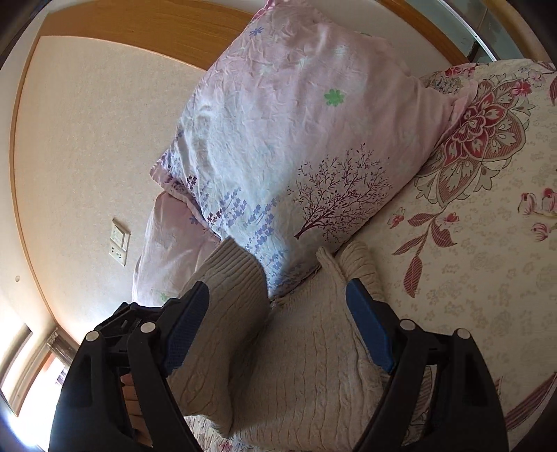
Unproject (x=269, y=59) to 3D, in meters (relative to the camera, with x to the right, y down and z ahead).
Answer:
(-0.011, -0.231, 0.232)

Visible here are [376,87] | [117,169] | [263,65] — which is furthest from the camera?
[117,169]

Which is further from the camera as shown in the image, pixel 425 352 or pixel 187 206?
pixel 187 206

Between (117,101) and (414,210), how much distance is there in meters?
0.681

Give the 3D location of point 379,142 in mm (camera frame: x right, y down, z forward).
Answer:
(105, -87, 193)

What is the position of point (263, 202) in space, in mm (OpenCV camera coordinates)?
(-20, -32, 285)

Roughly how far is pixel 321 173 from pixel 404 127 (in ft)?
0.360

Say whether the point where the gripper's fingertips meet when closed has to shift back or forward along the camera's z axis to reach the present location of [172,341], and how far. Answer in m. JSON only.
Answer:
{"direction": "back", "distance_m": 0.062}

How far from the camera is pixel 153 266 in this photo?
0.419 meters

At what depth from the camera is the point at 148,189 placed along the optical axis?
48.2 centimetres

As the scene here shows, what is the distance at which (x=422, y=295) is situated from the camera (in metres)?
0.126

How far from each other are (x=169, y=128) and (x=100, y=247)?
564 millimetres

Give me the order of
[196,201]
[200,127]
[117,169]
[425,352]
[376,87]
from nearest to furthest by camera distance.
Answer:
[425,352], [376,87], [200,127], [196,201], [117,169]

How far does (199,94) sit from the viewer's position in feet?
1.030

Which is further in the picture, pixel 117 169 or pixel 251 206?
pixel 117 169

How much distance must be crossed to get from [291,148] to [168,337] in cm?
22.8

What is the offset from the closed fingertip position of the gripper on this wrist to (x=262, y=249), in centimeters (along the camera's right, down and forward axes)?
(-2.4, -0.2, 18.5)

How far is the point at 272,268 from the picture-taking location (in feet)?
1.039

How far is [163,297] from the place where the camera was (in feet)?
1.379

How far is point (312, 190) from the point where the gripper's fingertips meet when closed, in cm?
14.5

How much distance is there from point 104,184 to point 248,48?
565 millimetres

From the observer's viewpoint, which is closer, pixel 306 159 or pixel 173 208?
pixel 306 159

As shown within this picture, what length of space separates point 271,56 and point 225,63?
3.60 inches

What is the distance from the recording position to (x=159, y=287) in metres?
0.420

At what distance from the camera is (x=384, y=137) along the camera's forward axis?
0.189 meters

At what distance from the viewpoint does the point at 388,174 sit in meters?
0.203

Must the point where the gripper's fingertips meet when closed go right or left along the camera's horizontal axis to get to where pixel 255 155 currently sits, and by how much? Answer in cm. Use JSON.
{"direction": "left", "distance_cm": 3.1}
